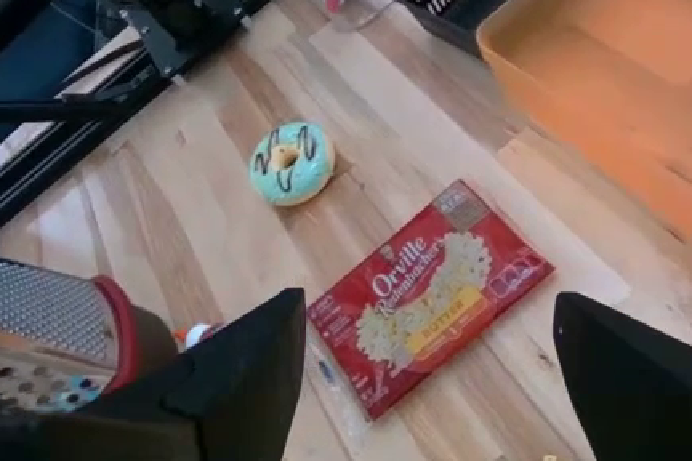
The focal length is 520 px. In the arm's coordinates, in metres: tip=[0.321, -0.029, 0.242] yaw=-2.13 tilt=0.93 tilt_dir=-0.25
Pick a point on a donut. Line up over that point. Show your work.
Donut: pixel (295, 154)
Spot straight below the gripper: (560, 443)
Error right in the image ≈ -0.191 m
Error up in the image ≈ 0.250 m
Image right, in the arm's axes = (cos(yaw), sin(yaw)) = (cos(-2.13), sin(-2.13)) = (-0.531, -0.848)
Image up, in the arm's axes = (-sin(yaw), cos(yaw)) = (0.848, -0.531)
Move = error right · image right + error up · image up = -0.191 · (-0.531, -0.848) + 0.250 · (0.848, -0.531) = (0.313, 0.029) m
New position = tip + move = (0.321, -0.029) + (0.313, 0.029) = (0.634, 0.000) m
Length of the move = √(0.313² + 0.029²) = 0.314 m
Lined up before the move (within 0.02 m)? 0.314 ≥ 0.02, so no
